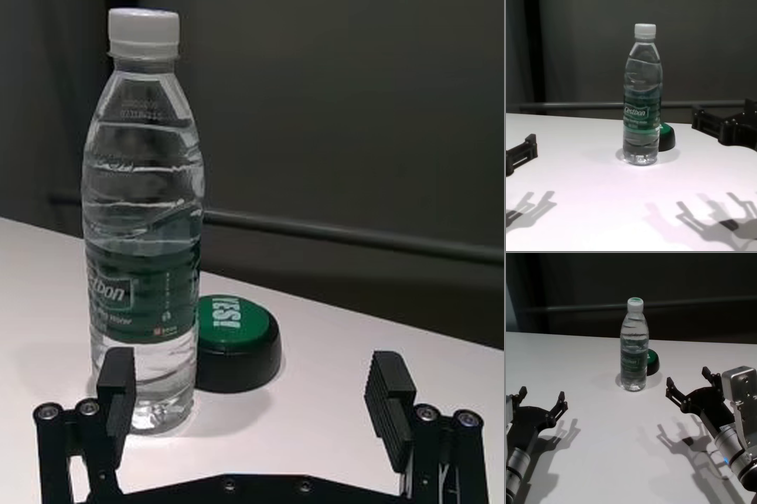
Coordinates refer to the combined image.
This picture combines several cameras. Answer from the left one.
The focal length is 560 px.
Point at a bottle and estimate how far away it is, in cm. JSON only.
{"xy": [142, 220], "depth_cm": 26.4}
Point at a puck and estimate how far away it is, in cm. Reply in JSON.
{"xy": [232, 331], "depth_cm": 37.4}
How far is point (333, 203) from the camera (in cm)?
90.9
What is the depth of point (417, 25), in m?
0.76
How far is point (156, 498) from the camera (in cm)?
11.0
